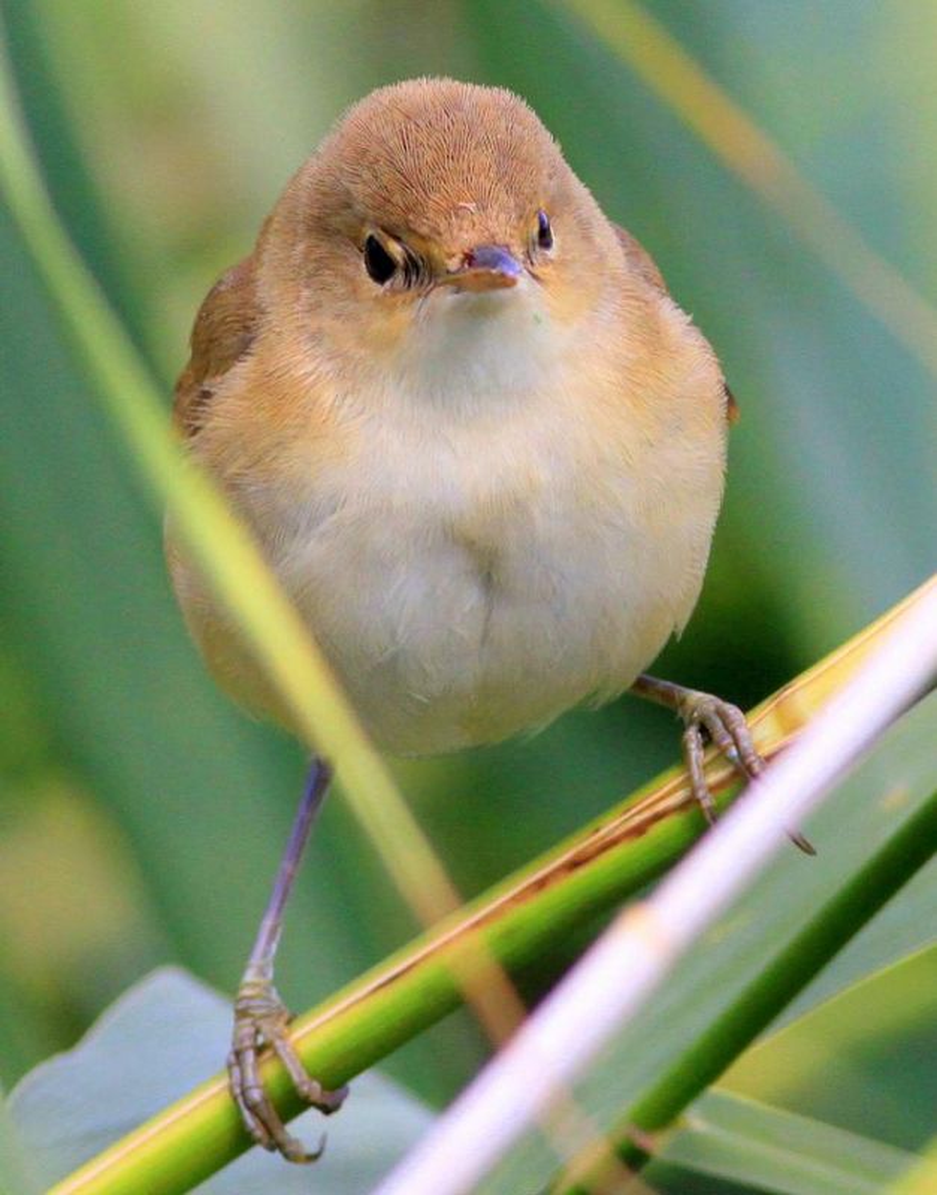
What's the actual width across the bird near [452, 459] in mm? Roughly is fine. Approximately 45 millimeters.
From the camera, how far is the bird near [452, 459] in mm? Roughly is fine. Approximately 226 millimeters.
